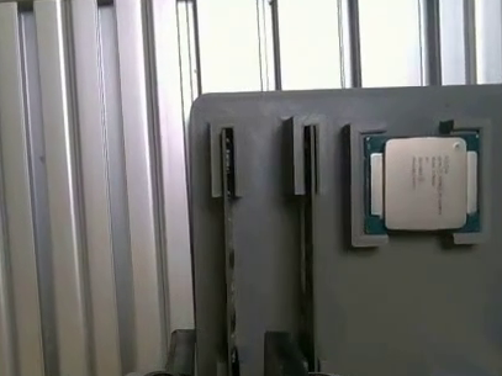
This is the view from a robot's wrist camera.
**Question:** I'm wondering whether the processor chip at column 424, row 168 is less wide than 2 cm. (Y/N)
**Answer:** N

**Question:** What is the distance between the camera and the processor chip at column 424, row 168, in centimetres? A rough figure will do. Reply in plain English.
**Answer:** In camera coordinates, the processor chip at column 424, row 168 has a depth of 22 cm.

